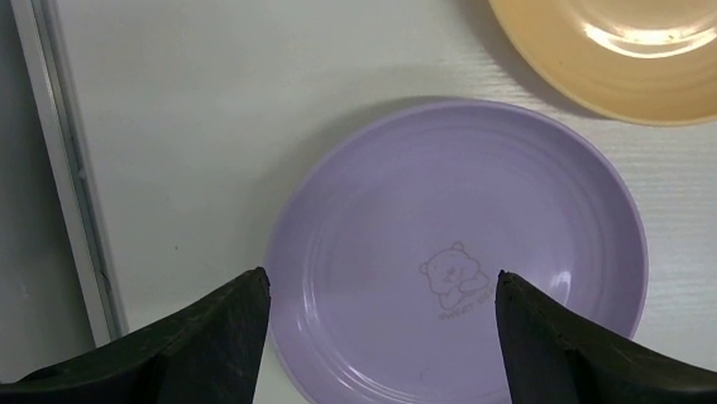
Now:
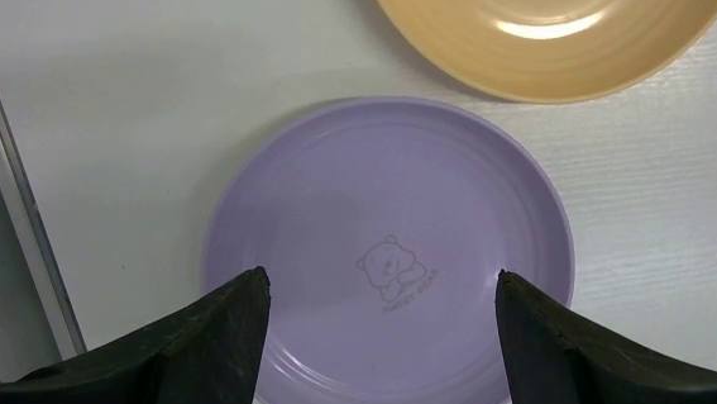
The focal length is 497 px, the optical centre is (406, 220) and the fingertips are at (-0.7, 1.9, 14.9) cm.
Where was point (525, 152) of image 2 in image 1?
[611, 169]
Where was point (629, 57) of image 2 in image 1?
out of view
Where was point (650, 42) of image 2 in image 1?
out of view
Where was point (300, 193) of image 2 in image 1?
[373, 190]
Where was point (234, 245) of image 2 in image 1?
[299, 239]
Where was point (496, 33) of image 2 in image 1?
[595, 45]
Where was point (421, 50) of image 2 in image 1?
[525, 55]
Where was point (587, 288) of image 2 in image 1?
[648, 313]
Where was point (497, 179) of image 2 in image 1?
[575, 194]
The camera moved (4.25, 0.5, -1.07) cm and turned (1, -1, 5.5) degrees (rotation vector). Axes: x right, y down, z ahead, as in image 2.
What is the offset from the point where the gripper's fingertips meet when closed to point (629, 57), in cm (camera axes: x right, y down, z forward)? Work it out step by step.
In image 1: out of view, so can't triangulate
Depth by eye ≈ 25.0 cm
Right of the camera = (x - centre x) · depth / focal length = (629 - 406) · 25.0 / 497 = 11.2 cm
Down from the camera = (y - centre y) · depth / focal length = (57 - 220) · 25.0 / 497 = -8.2 cm
From the fingertips = (right, down, depth) - fingertips = (11.2, -8.2, 25.0) - (-0.7, 1.9, 14.9) = (11.9, -10.1, 10.1) cm
Between the fingers? no
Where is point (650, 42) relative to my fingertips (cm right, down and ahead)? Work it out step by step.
In image 1: out of view, so can't triangulate
Depth by eye ≈ 24.9 cm
Right of the camera = (x - centre x) · depth / focal length = (650 - 406) · 24.9 / 497 = 12.2 cm
Down from the camera = (y - centre y) · depth / focal length = (42 - 220) · 24.9 / 497 = -8.9 cm
From the fingertips = (right, down, depth) - fingertips = (12.2, -8.9, 24.9) - (-0.7, 1.9, 14.9) = (12.9, -10.8, 10.0) cm
Between the fingers? no
